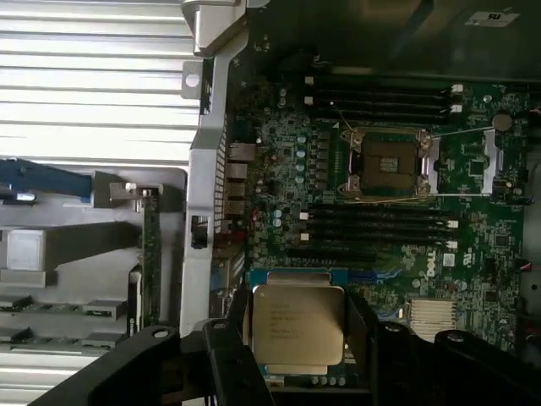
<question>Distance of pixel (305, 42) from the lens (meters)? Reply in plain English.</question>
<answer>The picture puts pixel (305, 42) at a depth of 0.290 m.</answer>
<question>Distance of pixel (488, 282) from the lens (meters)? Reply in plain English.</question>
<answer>The picture puts pixel (488, 282) at a depth of 0.345 m.</answer>
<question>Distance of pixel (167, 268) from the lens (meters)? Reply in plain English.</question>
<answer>The picture puts pixel (167, 268) at a depth of 0.367 m.</answer>
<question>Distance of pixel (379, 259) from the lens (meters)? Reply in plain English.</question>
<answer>The picture puts pixel (379, 259) at a depth of 0.347 m.</answer>
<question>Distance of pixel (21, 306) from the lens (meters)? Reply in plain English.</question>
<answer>The picture puts pixel (21, 306) at a depth of 0.353 m.</answer>
